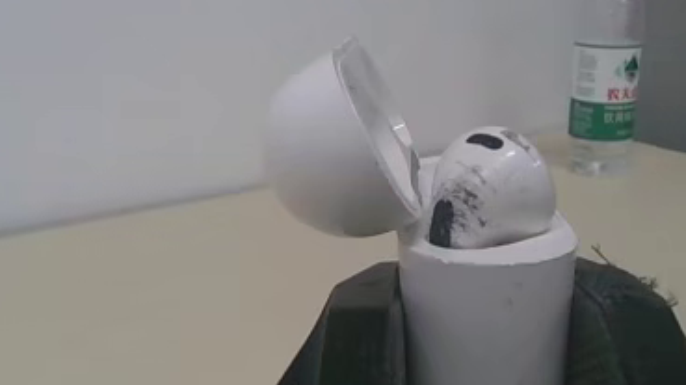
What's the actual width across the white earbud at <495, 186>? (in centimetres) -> About 1.3 centimetres, judging by the image.
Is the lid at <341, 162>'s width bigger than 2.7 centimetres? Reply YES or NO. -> NO
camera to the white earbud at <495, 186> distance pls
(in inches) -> Roughly 3.1 inches.
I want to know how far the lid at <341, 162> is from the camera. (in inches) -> The depth is 2.9 inches.
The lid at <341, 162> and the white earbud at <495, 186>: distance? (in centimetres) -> Best guess: 1.7 centimetres.
